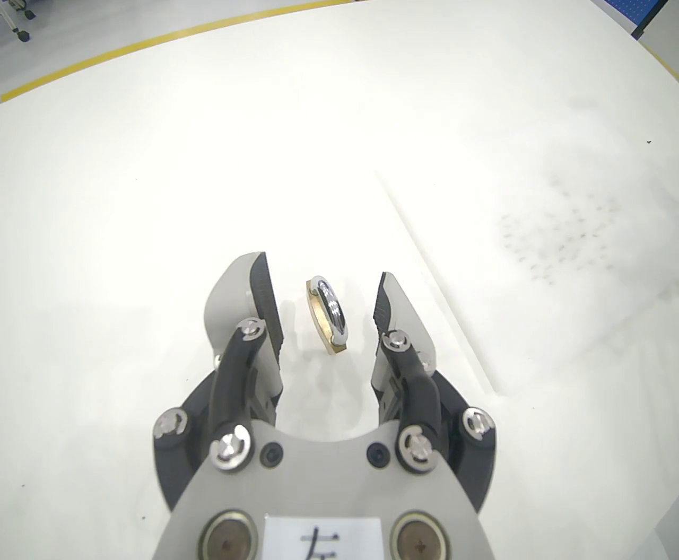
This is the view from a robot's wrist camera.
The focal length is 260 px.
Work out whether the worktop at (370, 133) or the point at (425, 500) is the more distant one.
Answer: the worktop at (370, 133)
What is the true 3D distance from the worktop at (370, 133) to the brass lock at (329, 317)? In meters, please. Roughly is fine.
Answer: approximately 0.19 meters
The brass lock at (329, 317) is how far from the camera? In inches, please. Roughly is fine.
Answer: approximately 5 inches
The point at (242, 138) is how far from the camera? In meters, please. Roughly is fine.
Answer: approximately 0.21 meters
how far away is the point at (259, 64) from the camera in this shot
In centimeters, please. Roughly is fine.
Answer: approximately 24 centimeters
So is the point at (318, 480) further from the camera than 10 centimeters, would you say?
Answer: no
